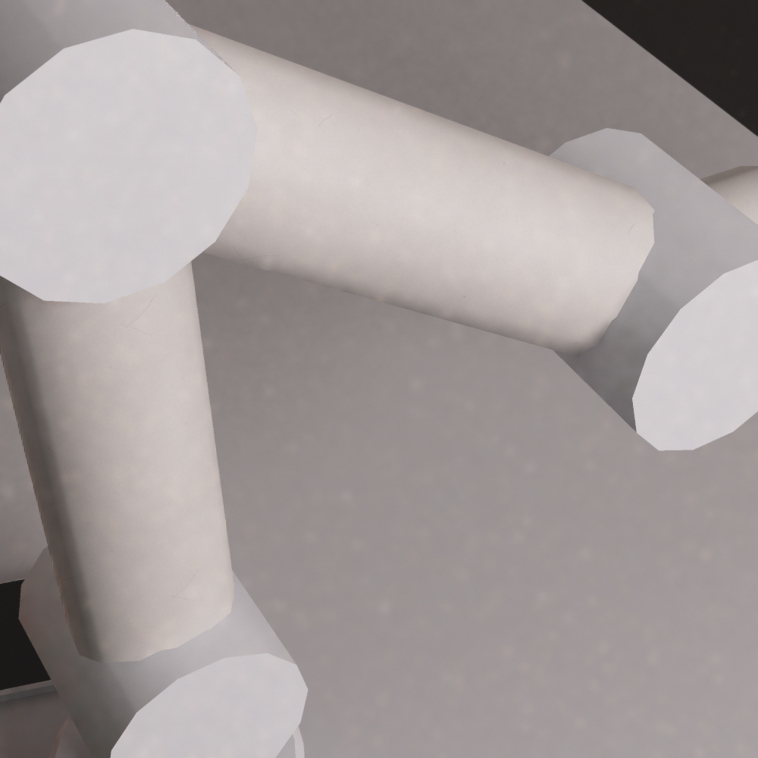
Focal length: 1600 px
Find the real distance, not the image one, between the surface at (95, 363) and the surface at (54, 695). Roughly is fine. Write numbers in words.
Answer: Thirty-two centimetres.
Straight-line distance, the surface at (255, 702) to the surface at (76, 734)? Roughly is fine. Write numbers in words.
Answer: Thirteen centimetres.
what is distance between the surface at (117, 72) and the surface at (472, 440)
Roughly is fine. Write numbers in words.
Answer: Fifty-two centimetres.
What's the z-distance of the surface at (472, 440) from the camera? Roughly is fine. Write numbers in words.
Answer: Ninety-two centimetres.
